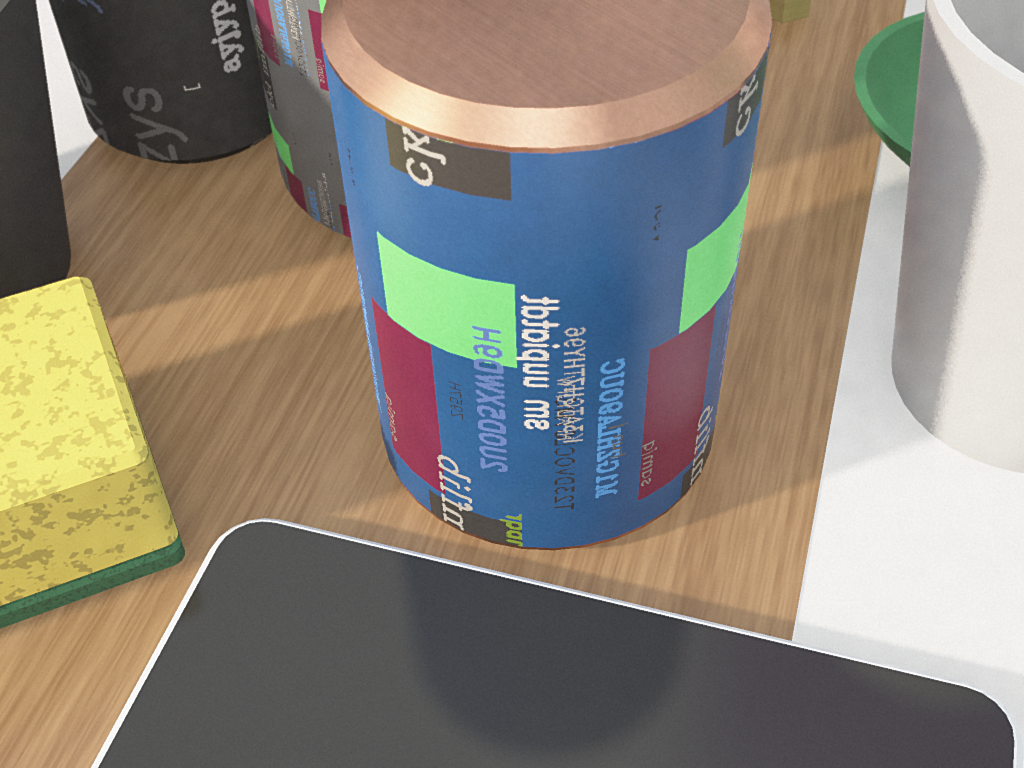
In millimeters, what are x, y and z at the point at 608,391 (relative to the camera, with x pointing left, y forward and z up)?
(-17, 230, -1)

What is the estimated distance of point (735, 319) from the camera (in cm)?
31.2

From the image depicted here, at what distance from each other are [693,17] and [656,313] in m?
0.049

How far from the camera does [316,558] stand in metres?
0.259

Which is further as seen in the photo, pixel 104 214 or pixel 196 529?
pixel 104 214

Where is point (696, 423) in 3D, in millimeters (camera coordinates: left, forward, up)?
(-37, 256, -8)

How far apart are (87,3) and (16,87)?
0.053 meters

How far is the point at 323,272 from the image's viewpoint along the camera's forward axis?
1.074 feet

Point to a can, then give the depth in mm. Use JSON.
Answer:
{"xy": [546, 246], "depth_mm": 202}

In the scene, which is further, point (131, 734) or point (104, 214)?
point (104, 214)

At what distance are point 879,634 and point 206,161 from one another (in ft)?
0.718

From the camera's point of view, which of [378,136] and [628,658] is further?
[628,658]

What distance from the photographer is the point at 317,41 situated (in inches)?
11.21

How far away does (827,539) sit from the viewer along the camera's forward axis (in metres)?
0.269

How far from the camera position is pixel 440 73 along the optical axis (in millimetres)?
194

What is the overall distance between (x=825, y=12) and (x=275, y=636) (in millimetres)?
267

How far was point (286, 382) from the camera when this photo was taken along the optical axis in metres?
0.302

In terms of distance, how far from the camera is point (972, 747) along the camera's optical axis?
22.8cm
